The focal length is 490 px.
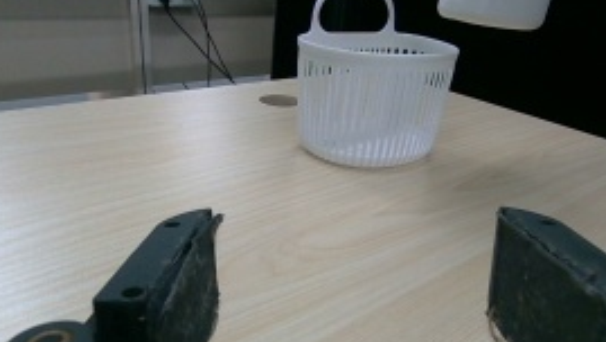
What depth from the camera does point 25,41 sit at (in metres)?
1.358

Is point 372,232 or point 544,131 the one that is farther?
point 544,131

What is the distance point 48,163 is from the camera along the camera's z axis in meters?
0.361

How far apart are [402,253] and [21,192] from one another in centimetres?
24.3

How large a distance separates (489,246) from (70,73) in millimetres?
1448

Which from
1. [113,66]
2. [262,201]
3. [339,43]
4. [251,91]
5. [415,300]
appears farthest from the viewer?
[113,66]

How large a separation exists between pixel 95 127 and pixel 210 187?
0.522ft

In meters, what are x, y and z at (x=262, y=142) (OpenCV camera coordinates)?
(-0.035, -0.024, 0.436)

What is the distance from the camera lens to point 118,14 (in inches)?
58.02

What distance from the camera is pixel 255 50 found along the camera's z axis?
188.1cm

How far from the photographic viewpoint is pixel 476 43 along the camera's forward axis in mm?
931

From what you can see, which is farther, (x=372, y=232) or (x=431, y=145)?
(x=431, y=145)

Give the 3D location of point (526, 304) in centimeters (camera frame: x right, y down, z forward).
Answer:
(4.1, 2.4, 8.6)

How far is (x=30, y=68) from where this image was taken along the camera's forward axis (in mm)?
1392

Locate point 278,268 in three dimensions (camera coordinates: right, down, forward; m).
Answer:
(-0.013, 0.053, 0.263)

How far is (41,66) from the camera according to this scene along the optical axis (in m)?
1.406

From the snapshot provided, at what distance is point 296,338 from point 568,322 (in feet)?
0.510

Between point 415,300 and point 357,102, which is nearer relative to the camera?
point 415,300

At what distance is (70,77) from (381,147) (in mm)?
1334

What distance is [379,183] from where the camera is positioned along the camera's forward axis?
1.237 feet

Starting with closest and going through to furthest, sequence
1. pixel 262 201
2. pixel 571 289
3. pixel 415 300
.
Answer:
pixel 571 289, pixel 415 300, pixel 262 201

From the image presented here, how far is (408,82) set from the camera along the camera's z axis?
1.211 ft

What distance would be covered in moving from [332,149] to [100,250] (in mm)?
194
